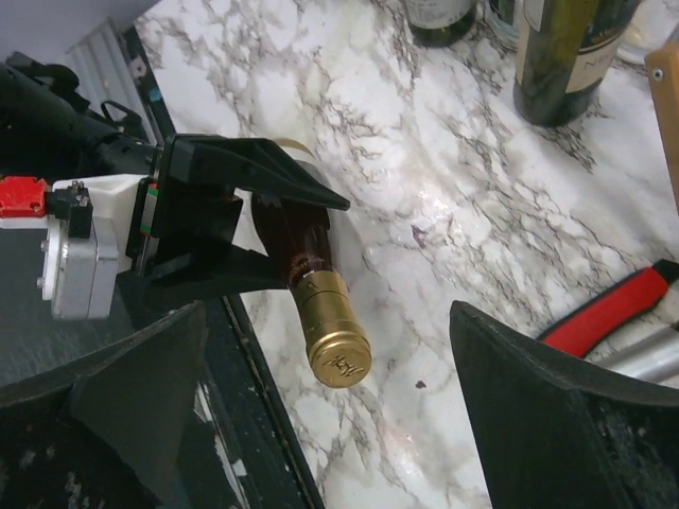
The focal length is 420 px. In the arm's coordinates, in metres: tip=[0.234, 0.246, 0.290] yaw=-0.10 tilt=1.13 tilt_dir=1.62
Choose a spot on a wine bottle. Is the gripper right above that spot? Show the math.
Wine bottle: pixel (569, 39)
Where the gripper would land: (425, 340)
Error right in the image ≈ 0.130 m
Error up in the image ≈ 0.197 m
Image right, in the arm's axes = (cos(yaw), sin(yaw)) = (cos(-0.10), sin(-0.10)) = (0.995, -0.100)
Image up, in the arm's axes = (-sin(yaw), cos(yaw)) = (0.100, 0.995)
Move = error right × image right + error up × image up = 0.130 × (0.995, -0.100) + 0.197 × (0.100, 0.995) = (0.149, 0.183) m
Target = tip + move = (0.234, 0.246) + (0.149, 0.183) = (0.383, 0.429) m
Length of the move = √(0.149² + 0.183²) = 0.236 m
Lined up (within 0.02 m)? 0.236 ≥ 0.02, so no
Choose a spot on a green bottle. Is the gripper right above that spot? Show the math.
Green bottle: pixel (437, 21)
Where the gripper would land: (425, 340)
Error right in the image ≈ 0.039 m
Error up in the image ≈ 0.311 m
Image right, in the arm's axes = (cos(yaw), sin(yaw)) = (cos(-0.10), sin(-0.10)) = (0.995, -0.100)
Image up, in the arm's axes = (-sin(yaw), cos(yaw)) = (0.100, 0.995)
Move = error right × image right + error up × image up = 0.039 × (0.995, -0.100) + 0.311 × (0.100, 0.995) = (0.070, 0.306) m
Target = tip + move = (0.234, 0.246) + (0.070, 0.306) = (0.304, 0.552) m
Length of the move = √(0.070² + 0.306²) = 0.314 m
Lined up (within 0.02 m)? 0.314 ≥ 0.02, so no
